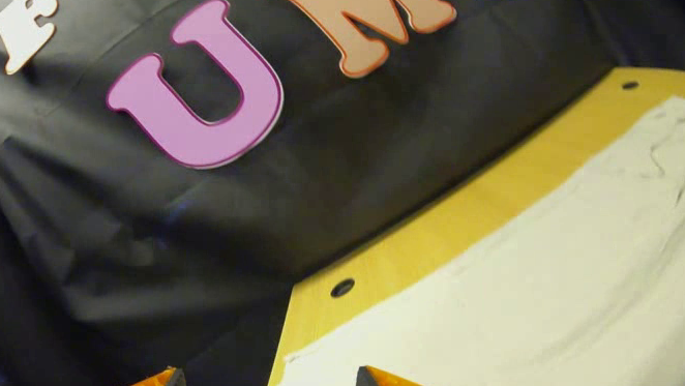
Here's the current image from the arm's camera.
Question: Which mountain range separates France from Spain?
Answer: The Pyrenees

Question: Say the depth of the table at x=435, y=230.
Answer: around 64.3 centimeters

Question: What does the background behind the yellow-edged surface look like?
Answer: It is a dark, creased sheet of material.

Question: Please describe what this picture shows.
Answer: The picture shows a tilted view of a yellow-edged surface with a white covering, in front of a black backdrop decorated with colourful characters, with orange gripper tips at the lower edge.

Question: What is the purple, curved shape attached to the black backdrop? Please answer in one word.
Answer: Letter

Question: Give an estimate of the distance between the table at x=435, y=230 and the black cloth wall at x=186, y=225.
Answer: around 54.2 centimeters

